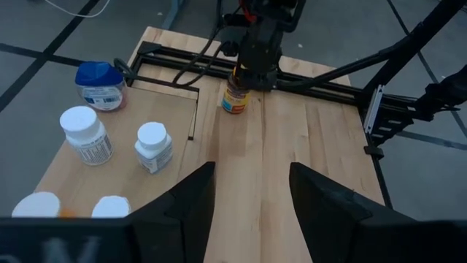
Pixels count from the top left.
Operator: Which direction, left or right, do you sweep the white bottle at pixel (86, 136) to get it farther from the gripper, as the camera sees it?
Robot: left
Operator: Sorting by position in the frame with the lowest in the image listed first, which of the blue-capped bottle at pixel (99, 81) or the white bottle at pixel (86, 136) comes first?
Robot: the white bottle
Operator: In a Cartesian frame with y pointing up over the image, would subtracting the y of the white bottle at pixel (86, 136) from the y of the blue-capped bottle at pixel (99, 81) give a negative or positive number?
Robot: positive
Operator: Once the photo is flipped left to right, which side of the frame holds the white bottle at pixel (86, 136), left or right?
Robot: right
